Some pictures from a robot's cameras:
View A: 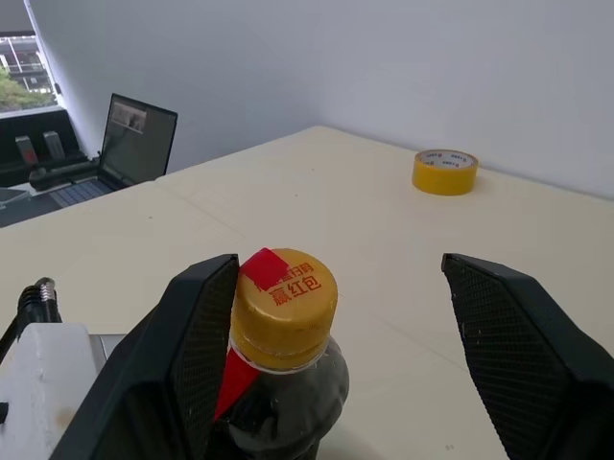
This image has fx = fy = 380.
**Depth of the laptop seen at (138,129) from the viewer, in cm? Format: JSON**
{"answer_cm": 91.2}

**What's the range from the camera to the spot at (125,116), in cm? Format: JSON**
{"answer_cm": 92.3}

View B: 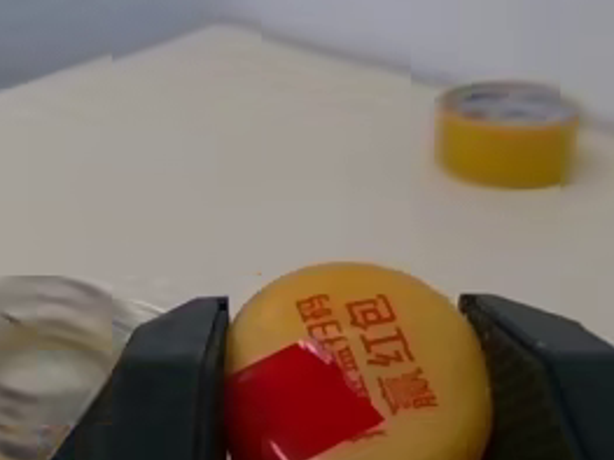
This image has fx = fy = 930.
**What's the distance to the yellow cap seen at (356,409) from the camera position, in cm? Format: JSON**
{"answer_cm": 8.3}

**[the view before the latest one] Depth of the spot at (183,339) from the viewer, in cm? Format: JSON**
{"answer_cm": 6.3}

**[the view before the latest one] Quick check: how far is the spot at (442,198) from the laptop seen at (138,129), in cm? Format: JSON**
{"answer_cm": 72.9}

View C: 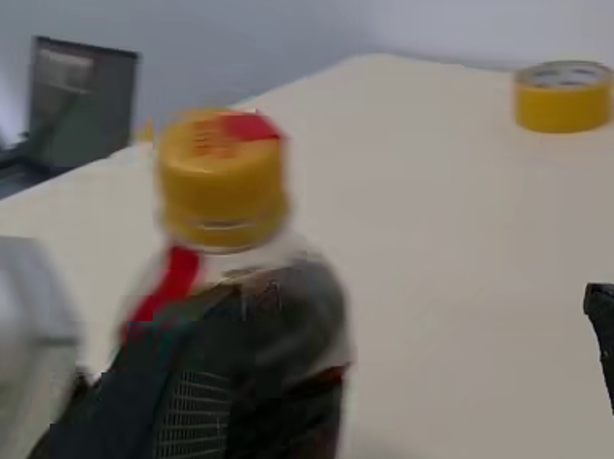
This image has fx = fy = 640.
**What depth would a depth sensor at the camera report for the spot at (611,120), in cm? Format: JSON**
{"answer_cm": 57.6}

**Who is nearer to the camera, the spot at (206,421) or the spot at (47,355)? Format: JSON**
{"answer": "spot at (206,421)"}

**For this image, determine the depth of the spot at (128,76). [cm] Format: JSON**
{"answer_cm": 93.0}

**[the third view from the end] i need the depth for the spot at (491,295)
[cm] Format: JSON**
{"answer_cm": 8.0}

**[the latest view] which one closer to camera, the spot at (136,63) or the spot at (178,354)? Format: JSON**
{"answer": "spot at (178,354)"}

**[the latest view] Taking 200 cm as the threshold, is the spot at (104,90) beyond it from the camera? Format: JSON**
{"answer": false}

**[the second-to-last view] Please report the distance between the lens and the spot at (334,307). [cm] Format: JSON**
{"answer_cm": 9.3}

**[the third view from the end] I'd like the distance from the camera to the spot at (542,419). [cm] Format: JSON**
{"answer_cm": 6.4}

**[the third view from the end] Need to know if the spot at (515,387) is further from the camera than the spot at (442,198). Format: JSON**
{"answer": false}

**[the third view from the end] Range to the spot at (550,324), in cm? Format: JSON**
{"answer_cm": 6.6}

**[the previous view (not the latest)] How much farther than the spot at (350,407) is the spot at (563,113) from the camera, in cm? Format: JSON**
{"answer_cm": 52.6}

